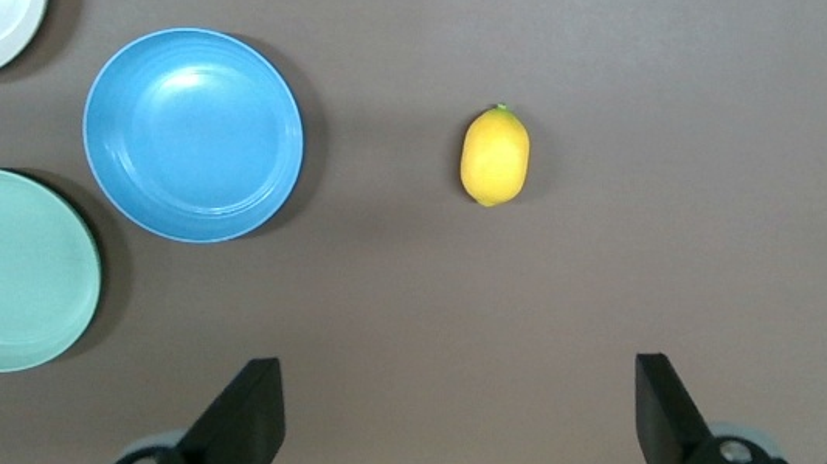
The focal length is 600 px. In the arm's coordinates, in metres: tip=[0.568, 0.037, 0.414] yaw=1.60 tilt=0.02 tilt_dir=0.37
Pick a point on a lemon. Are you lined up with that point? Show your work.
Lemon: pixel (498, 143)
Spot straight below the gripper: (480, 157)
Error right in the image ≈ 0.015 m
Error up in the image ≈ 0.013 m
Image right, in the arm's axes = (cos(yaw), sin(yaw)) = (cos(1.60), sin(1.60)) = (-0.029, 1.000)
Image up, in the arm's axes = (-sin(yaw), cos(yaw)) = (-1.000, -0.029)
Move = error right · image right + error up · image up = 0.015 · (-0.029, 1.000) + 0.013 · (-1.000, -0.029) = (-0.013, 0.015) m
Target = tip + move = (0.568, 0.037) + (-0.013, 0.015) = (0.555, 0.052) m
Length of the move = √((-0.013)² + 0.015²) = 0.01985 m
Lined up (within 0.02 m)? 0.01985 < 0.02, so yes
